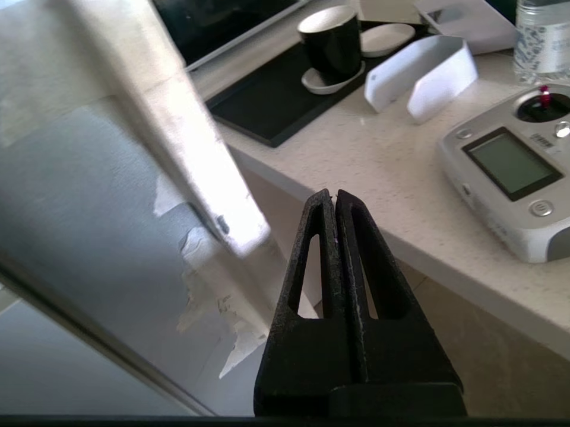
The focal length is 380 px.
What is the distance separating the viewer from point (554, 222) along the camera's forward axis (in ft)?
0.899

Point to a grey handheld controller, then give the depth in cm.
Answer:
(561,172), 29.5 cm

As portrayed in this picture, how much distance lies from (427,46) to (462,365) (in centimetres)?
88.9

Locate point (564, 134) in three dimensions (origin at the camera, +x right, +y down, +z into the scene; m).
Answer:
(0.236, -0.066, 0.313)

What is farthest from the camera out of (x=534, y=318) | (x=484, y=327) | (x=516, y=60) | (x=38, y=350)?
(x=484, y=327)

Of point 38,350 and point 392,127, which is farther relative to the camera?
point 38,350

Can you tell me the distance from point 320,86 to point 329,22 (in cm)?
9.8

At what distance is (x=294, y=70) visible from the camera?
71.3 centimetres

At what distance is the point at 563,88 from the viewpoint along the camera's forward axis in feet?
1.157

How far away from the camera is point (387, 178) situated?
1.419 feet

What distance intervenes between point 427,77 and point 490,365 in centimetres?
90.5

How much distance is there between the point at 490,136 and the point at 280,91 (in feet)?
1.324

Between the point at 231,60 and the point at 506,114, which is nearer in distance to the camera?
the point at 506,114

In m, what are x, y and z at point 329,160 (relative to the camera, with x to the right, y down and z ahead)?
(0.057, -0.068, 0.495)

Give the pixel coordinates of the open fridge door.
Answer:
[69, 178]

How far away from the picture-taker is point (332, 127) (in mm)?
553

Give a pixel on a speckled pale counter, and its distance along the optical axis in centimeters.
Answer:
(395, 178), 42.8 centimeters

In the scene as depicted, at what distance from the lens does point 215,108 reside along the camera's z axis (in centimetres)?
71.1

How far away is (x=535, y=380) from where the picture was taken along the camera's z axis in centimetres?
96.2

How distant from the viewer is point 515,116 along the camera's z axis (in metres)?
0.361

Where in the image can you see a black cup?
[331,44]
